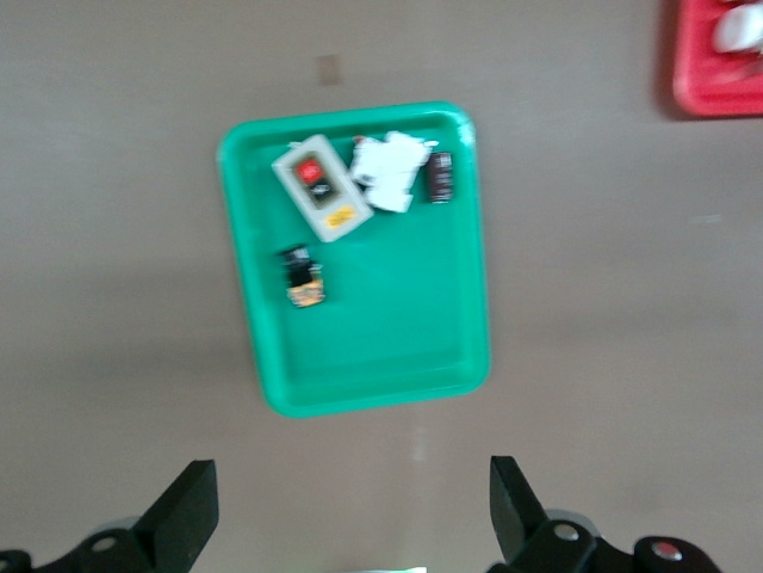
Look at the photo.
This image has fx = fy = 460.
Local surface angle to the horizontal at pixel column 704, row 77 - 0°
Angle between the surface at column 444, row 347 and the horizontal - 1°
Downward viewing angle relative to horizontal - 76°
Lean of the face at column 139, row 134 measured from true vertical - 90°
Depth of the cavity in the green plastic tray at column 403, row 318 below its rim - 2.4 cm
